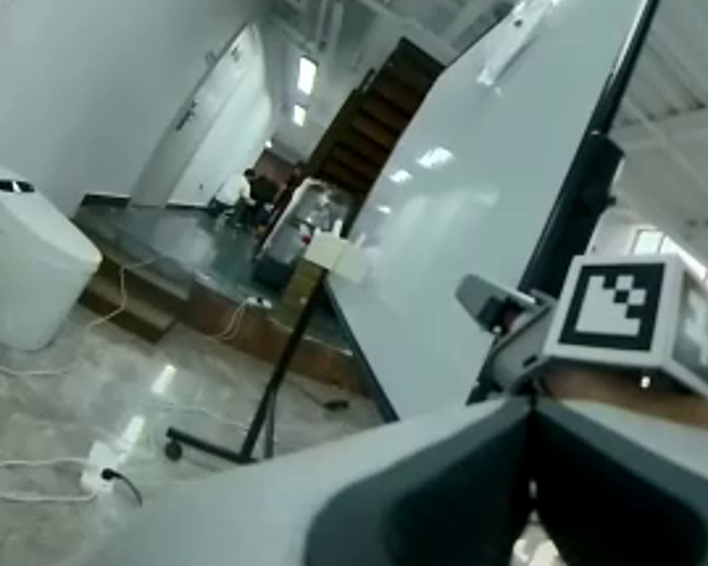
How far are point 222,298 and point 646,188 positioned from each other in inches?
148.47

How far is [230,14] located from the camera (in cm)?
292.5

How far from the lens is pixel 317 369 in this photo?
2.799 m

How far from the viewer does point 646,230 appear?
3.316 m

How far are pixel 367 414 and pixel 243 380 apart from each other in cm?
76.1

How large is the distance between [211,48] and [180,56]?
0.498 metres

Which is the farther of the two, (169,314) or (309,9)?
(309,9)

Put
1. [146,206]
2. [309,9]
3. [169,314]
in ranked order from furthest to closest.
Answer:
[146,206] > [309,9] > [169,314]

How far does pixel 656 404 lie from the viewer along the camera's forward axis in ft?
0.473

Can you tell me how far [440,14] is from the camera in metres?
2.536

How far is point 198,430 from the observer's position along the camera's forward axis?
1748 millimetres

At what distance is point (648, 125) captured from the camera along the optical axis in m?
1.990

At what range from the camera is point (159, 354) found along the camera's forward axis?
7.137 feet

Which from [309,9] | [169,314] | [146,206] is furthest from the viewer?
[146,206]

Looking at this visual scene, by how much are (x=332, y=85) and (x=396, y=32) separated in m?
1.487

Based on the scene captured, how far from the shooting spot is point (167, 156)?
3.615m

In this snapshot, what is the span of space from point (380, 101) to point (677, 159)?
282.5 centimetres

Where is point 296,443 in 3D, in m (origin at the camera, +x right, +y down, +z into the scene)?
(-0.297, 0.753, 1.966)

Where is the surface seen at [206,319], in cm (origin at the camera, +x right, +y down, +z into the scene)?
(-93.1, 24.1, 267.2)

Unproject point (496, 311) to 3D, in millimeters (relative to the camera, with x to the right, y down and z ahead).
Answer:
(92, 21, 255)

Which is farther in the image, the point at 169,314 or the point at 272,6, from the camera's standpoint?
the point at 272,6

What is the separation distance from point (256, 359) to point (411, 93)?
257.0 cm
